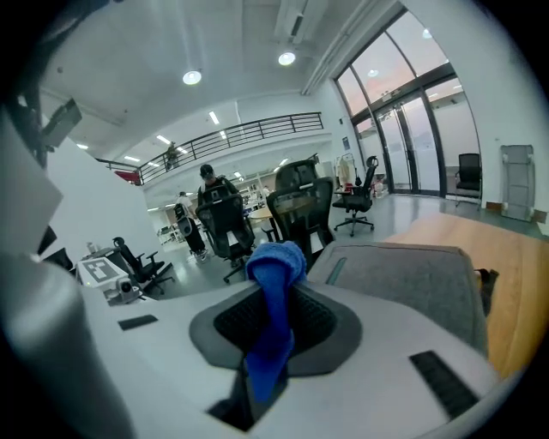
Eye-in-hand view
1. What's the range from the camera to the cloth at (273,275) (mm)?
92 millimeters.
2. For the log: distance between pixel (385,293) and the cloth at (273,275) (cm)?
12.2 centimeters.
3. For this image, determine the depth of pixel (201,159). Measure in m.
4.065 meters.
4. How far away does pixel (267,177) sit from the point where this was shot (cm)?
481.3 centimeters.
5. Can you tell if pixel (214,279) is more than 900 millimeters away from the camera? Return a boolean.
True
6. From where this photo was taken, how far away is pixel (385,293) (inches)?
3.9 inches.
